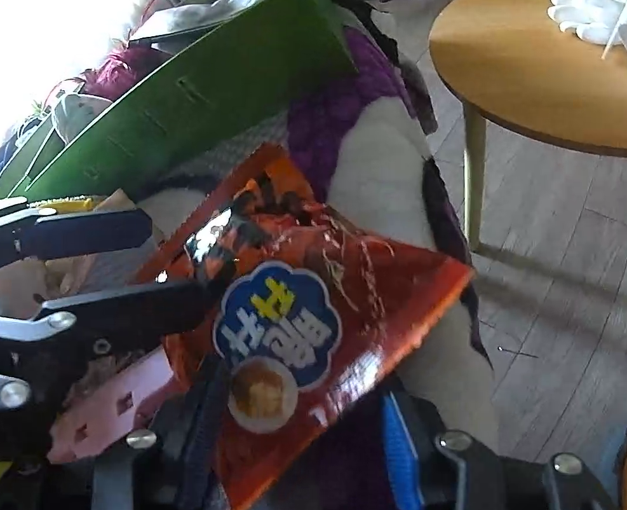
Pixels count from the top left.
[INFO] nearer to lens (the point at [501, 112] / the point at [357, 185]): the point at [357, 185]
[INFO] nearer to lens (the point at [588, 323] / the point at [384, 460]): the point at [384, 460]
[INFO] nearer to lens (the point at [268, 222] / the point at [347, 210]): the point at [268, 222]
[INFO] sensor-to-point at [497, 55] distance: 337 mm
